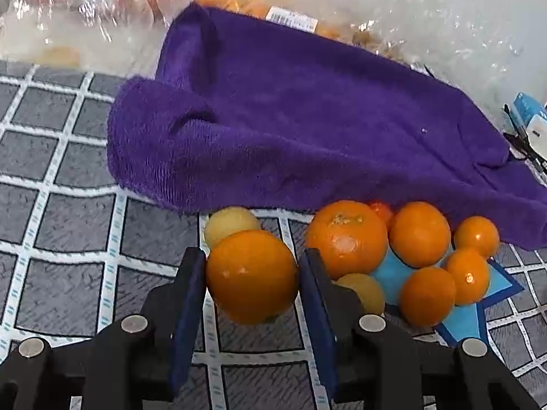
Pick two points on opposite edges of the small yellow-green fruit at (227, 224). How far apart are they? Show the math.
Actual size ≈ 2.3 cm
Endpoints: (204, 235), (252, 214)
Apparent size = √((252 − 204)² + (235 − 214)²) = 52 px
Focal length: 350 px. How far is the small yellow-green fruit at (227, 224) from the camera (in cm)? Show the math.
Depth = focal length × actual size ÷ apparent size = 350 × 2.3 ÷ 52 = 15.5 cm
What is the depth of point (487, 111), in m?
0.445
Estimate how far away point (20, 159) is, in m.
0.159
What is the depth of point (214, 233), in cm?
15.0
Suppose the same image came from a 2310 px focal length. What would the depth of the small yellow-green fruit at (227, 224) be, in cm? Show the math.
Depth = focal length × actual size ÷ apparent size = 2310 × 2.3 ÷ 52 = 102.2 cm
